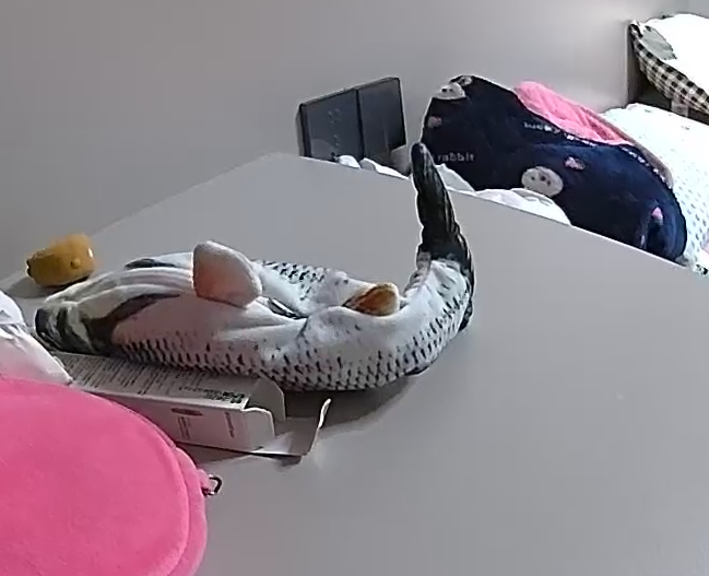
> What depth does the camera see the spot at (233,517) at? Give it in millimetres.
244 millimetres
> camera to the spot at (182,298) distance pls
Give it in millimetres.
264 millimetres
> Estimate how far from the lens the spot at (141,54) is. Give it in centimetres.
49.0 centimetres
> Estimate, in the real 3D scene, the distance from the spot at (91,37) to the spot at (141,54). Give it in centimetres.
4.8 centimetres
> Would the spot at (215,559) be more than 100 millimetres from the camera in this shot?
yes
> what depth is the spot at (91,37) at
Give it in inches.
17.7 inches
